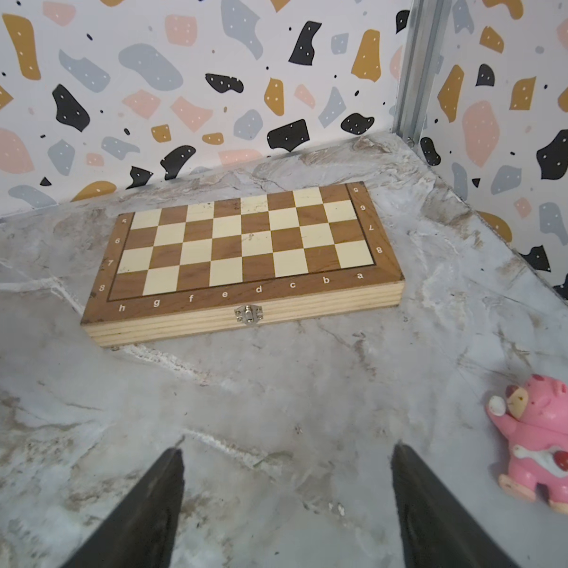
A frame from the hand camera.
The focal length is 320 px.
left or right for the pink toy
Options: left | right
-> right
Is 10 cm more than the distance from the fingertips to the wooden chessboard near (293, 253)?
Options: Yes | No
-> No
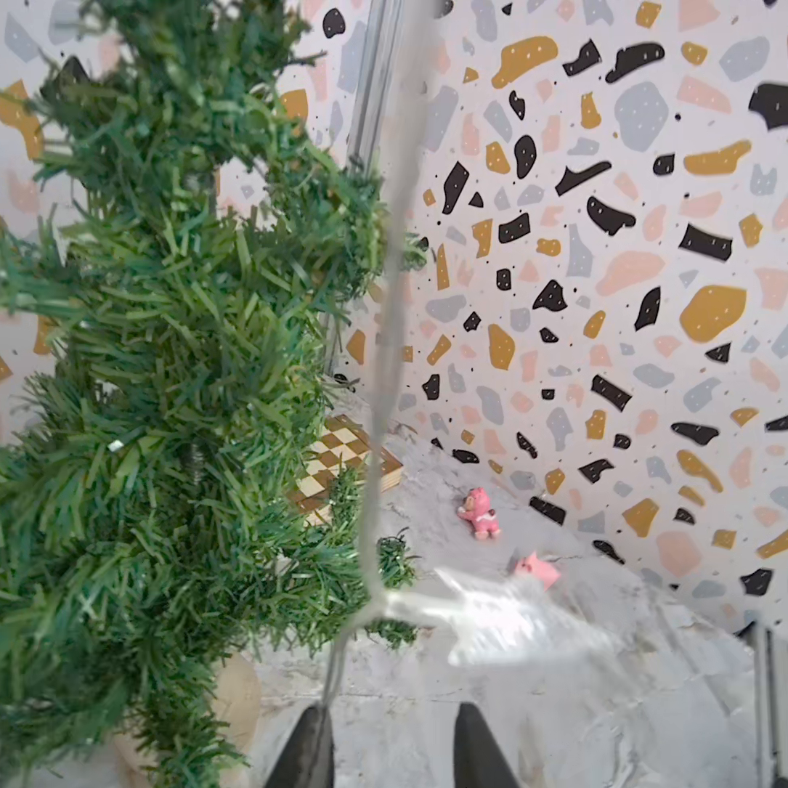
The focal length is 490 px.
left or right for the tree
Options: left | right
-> left
